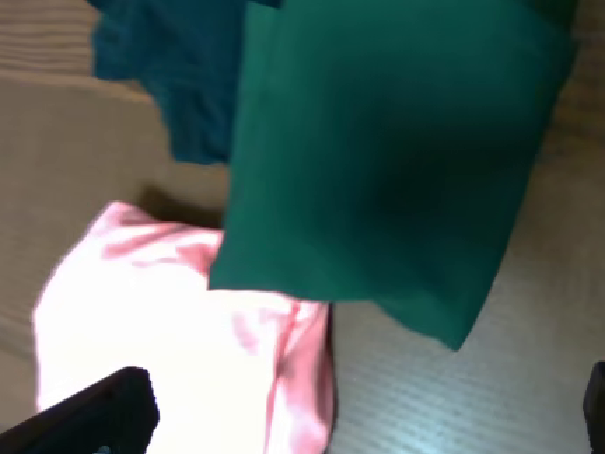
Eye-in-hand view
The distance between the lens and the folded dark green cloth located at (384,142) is 7 inches.
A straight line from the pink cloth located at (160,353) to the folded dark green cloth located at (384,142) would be 6 inches long.
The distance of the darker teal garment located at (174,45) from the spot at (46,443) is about 10 inches.
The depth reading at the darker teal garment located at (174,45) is 11 inches.
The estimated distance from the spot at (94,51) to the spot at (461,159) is 10 inches.
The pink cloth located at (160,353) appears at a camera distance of 9 inches.
